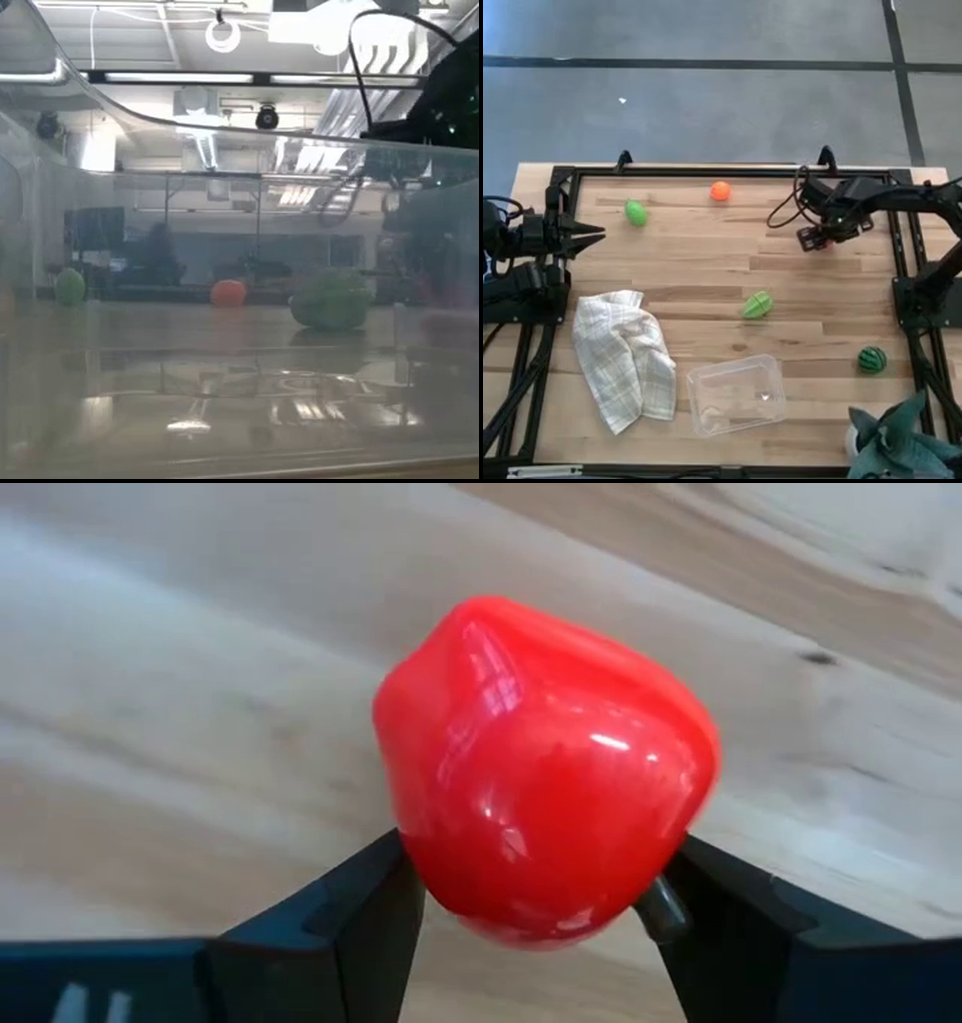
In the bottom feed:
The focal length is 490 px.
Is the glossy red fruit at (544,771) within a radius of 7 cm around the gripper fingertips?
Yes.
